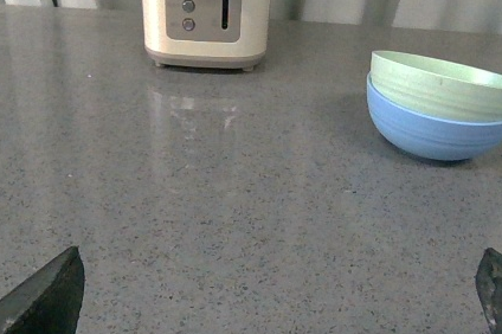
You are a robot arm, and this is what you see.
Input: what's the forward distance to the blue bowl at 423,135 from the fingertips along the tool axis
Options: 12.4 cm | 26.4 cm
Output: 26.4 cm
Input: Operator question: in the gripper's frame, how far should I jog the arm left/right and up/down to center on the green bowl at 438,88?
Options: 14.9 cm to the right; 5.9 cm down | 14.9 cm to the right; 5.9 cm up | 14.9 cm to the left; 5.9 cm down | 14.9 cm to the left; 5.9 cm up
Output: 14.9 cm to the right; 5.9 cm down
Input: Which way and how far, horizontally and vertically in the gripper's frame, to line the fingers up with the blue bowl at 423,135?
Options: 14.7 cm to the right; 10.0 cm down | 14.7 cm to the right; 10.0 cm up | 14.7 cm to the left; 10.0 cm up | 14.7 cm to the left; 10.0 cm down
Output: 14.7 cm to the right; 10.0 cm down
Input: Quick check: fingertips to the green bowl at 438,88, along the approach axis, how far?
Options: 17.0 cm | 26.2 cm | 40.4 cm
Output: 26.2 cm
